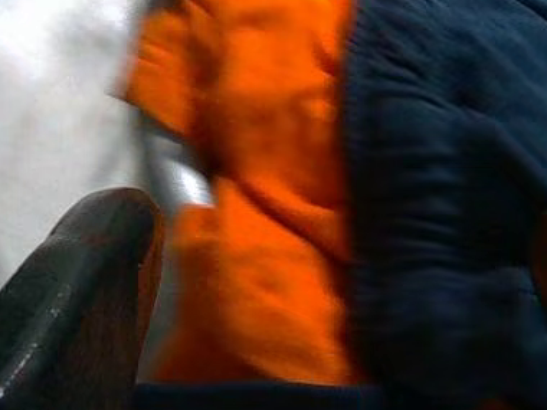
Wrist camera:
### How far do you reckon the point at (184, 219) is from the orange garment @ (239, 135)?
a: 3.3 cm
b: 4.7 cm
a

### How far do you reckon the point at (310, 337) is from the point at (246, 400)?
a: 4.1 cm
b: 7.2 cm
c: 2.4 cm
c

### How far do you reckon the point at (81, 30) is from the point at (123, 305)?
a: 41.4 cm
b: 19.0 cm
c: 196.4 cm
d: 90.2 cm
d

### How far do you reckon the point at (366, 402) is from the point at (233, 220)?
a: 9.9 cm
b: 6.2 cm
b

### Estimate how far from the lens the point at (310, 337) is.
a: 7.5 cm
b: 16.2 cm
b

